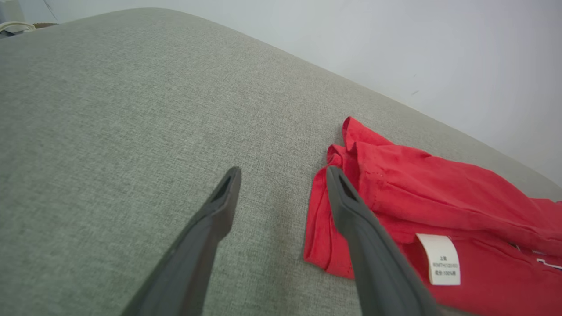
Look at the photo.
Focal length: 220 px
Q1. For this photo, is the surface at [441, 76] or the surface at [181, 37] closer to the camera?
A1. surface at [181, 37]

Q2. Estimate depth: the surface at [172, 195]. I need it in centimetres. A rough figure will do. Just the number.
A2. 12

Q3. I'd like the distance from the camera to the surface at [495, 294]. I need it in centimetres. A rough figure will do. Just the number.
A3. 14

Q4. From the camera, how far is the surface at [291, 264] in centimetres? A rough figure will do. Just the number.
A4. 12

